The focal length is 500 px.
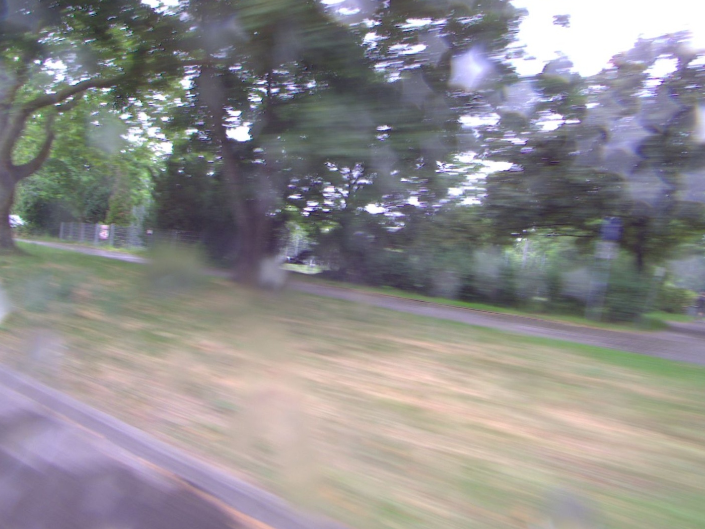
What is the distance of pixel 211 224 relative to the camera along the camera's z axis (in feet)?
73.5

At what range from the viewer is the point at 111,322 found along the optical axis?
24.1 feet

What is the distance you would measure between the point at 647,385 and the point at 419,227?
1337cm

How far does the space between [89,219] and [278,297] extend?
92.4 feet

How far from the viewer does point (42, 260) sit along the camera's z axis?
14.3m

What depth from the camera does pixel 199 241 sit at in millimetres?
24793

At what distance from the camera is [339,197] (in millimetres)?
21218

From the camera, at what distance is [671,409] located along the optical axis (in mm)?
4896

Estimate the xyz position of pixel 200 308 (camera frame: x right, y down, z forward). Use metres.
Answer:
(-2.66, 0.73, 8.54)

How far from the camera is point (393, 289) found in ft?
59.1

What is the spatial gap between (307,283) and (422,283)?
13.8 ft

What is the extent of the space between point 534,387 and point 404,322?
3.06m

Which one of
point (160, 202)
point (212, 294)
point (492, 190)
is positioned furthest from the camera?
point (160, 202)

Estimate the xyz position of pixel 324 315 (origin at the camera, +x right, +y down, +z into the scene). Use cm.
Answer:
(-49, 84, 853)

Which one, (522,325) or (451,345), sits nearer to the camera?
(451,345)

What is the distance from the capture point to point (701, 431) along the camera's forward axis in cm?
447

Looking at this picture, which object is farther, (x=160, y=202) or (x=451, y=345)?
(x=160, y=202)

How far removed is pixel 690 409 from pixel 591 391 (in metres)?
0.86

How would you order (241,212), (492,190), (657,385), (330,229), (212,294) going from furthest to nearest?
(330,229) > (492,190) > (241,212) > (212,294) > (657,385)

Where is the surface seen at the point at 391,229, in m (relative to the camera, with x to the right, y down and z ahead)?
(1.55, -1.35, 20.09)

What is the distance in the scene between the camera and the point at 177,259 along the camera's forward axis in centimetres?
2389

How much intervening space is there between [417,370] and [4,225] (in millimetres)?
14219

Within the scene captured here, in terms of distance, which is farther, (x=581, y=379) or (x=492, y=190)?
(x=492, y=190)
